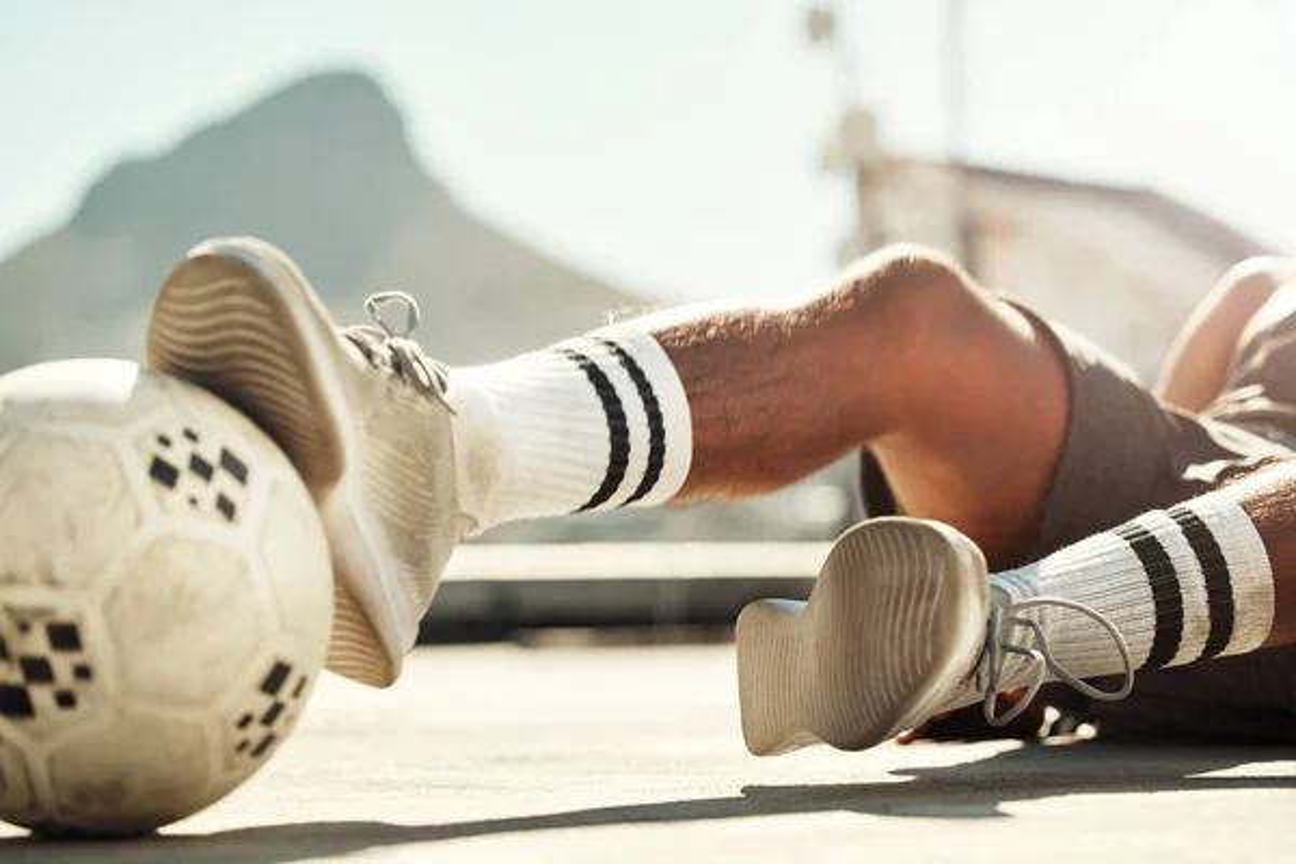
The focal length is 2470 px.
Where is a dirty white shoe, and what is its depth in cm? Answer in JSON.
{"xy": [329, 428], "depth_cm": 143.0}
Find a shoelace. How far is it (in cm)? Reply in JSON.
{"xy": [1040, 655], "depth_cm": 151.4}
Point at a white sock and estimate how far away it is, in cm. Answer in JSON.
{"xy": [1152, 592], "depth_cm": 159.4}
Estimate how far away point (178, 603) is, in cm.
133.1
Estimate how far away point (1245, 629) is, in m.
1.598
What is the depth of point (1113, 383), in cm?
183.7
